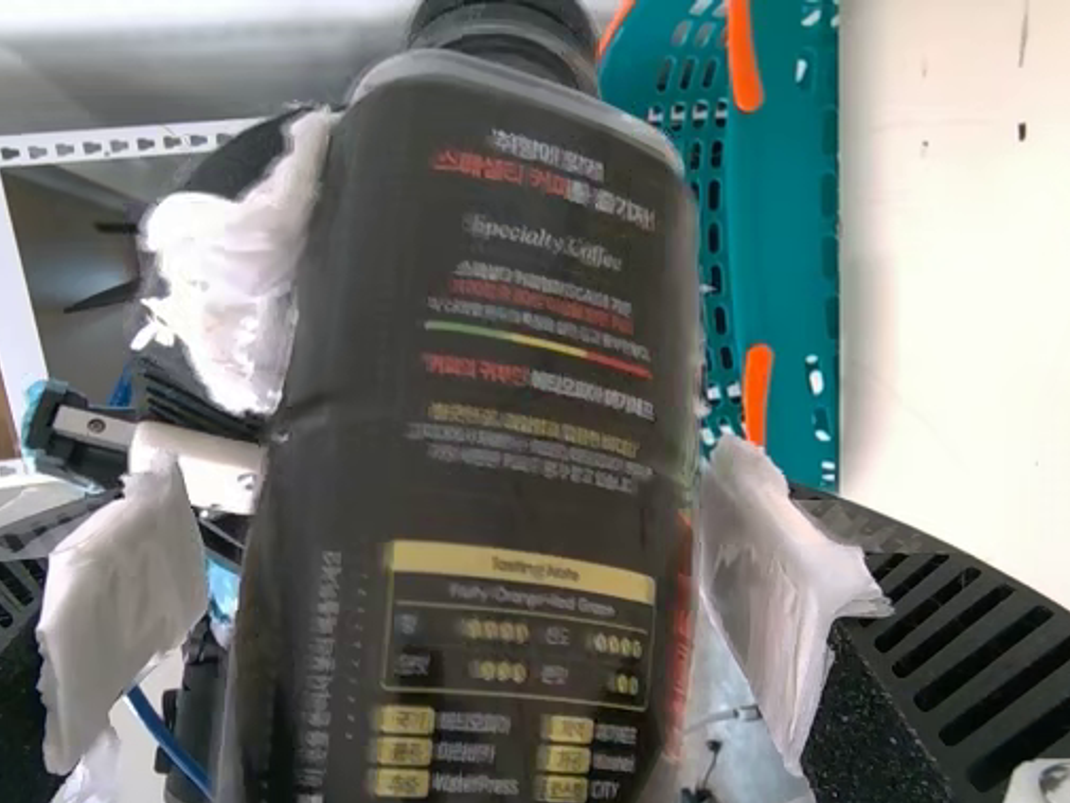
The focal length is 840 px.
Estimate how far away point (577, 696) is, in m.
0.09
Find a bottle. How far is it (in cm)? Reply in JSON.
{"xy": [465, 511], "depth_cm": 8.7}
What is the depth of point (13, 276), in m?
0.99
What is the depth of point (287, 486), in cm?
9.1
